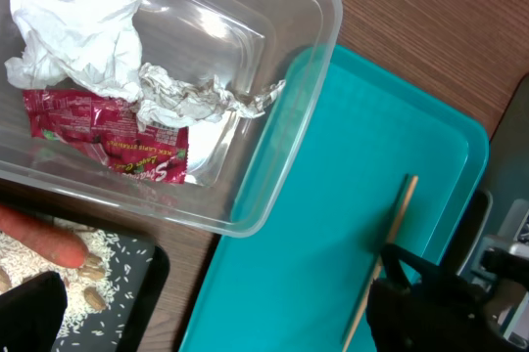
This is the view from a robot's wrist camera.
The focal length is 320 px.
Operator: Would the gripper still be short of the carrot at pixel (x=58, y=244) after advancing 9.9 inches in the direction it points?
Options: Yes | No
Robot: No
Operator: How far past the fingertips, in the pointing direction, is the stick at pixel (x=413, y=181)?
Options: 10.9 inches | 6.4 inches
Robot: 10.9 inches
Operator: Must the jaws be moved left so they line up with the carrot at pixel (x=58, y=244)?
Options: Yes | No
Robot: Yes
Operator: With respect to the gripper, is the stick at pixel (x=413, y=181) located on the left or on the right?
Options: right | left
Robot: right
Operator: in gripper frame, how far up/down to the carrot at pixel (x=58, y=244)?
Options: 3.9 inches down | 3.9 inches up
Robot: 3.9 inches down
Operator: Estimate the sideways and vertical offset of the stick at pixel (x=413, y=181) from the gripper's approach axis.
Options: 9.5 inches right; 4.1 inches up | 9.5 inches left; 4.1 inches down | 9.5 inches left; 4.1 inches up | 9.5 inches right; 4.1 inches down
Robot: 9.5 inches right; 4.1 inches down
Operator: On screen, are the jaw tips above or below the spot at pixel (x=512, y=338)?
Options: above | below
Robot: above
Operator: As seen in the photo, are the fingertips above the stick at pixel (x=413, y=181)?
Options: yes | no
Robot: no
